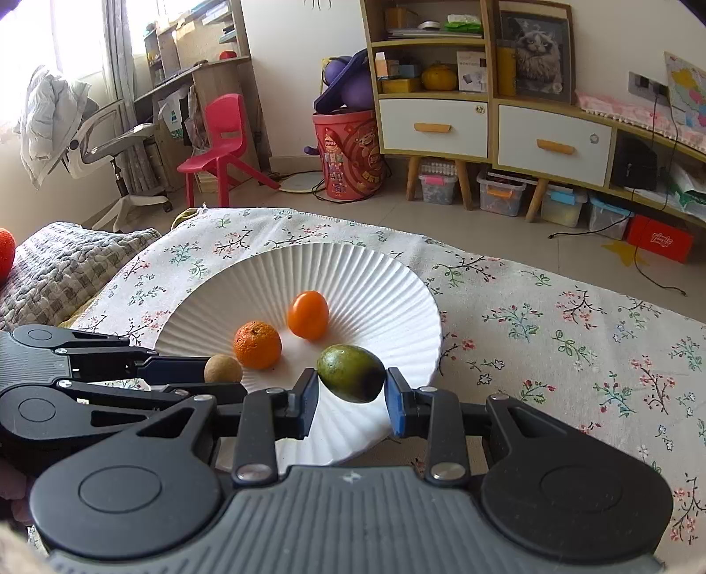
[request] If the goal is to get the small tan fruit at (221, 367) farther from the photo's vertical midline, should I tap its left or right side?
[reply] Right
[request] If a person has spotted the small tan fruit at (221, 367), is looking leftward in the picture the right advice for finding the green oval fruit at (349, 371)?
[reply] No
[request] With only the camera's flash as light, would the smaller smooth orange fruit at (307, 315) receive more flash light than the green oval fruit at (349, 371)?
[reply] No
